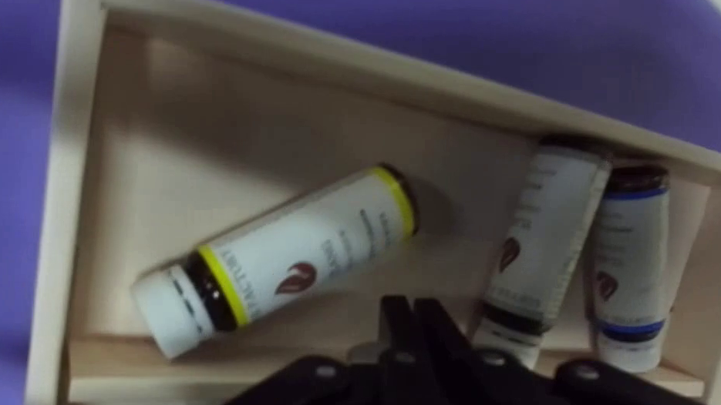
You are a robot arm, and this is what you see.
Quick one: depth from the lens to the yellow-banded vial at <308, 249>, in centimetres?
15.0 centimetres
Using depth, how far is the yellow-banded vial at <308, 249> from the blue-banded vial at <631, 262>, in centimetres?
13.0 centimetres
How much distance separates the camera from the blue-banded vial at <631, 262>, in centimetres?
20.6 centimetres
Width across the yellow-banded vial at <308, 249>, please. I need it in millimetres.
25 millimetres
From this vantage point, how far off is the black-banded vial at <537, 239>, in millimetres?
187 millimetres
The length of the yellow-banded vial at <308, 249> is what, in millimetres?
82 millimetres
